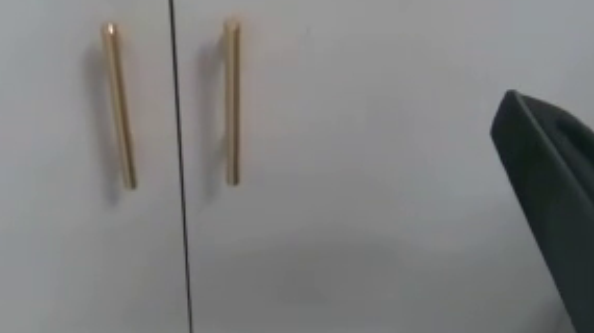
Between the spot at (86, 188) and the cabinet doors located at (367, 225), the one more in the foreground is the spot at (86, 188).
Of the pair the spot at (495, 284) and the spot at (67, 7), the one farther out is the spot at (495, 284).
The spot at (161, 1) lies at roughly 0.413 m from the camera.
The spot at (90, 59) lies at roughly 0.435 m from the camera.
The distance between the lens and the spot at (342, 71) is 0.477 m.
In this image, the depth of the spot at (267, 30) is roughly 0.441 m.
